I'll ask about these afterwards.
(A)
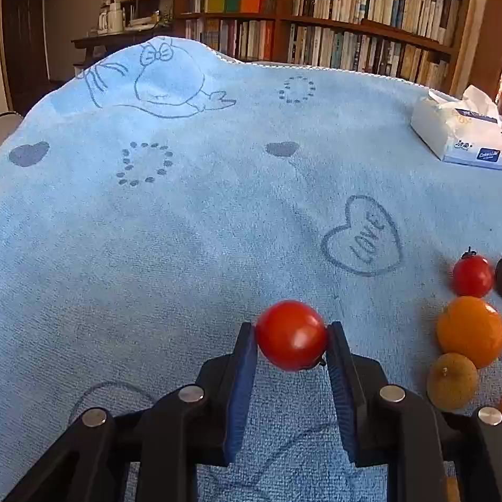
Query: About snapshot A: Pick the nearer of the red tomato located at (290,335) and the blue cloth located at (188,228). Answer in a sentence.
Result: Checking the red tomato located at (290,335) against the blue cloth located at (188,228), the one with less depth is the red tomato.
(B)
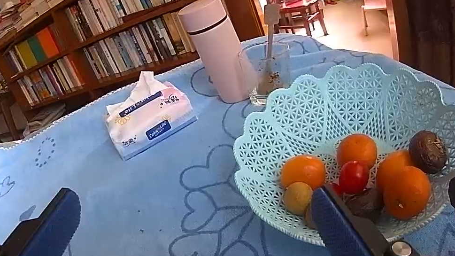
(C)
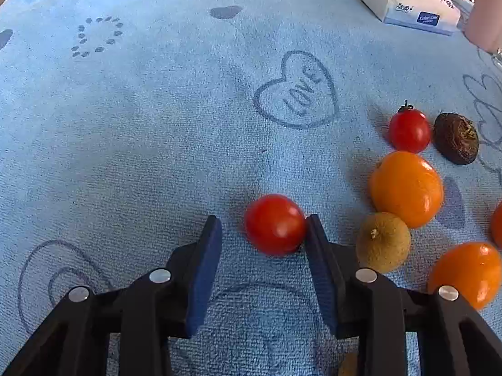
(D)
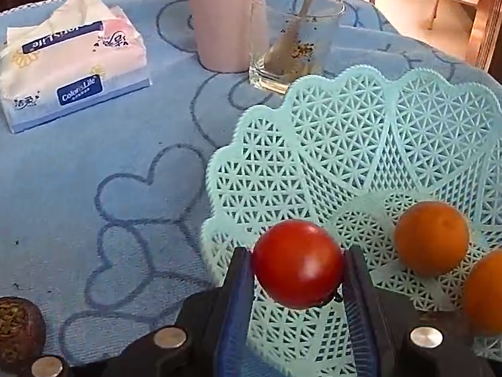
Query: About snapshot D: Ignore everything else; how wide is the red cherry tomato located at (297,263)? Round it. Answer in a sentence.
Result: The width across the red cherry tomato located at (297,263) works out to 1 inch.
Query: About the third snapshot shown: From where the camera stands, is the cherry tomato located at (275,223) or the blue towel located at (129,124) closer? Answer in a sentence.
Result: In the comparison between the cherry tomato located at (275,223) and the blue towel located at (129,124), the closer to the camera is the cherry tomato.
